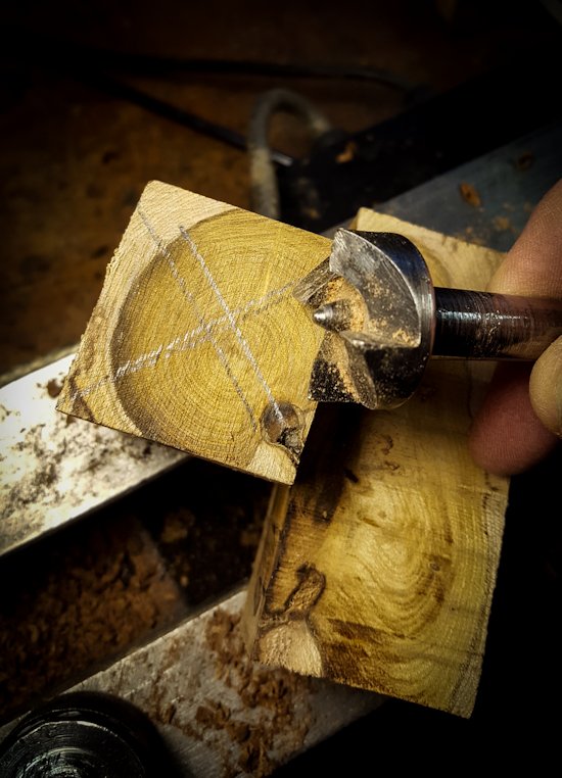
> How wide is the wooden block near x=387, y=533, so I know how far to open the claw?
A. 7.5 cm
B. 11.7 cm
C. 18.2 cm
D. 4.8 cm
D
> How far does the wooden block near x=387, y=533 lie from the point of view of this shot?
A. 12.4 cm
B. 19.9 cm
A
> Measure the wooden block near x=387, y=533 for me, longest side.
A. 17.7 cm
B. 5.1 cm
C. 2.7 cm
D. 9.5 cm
D
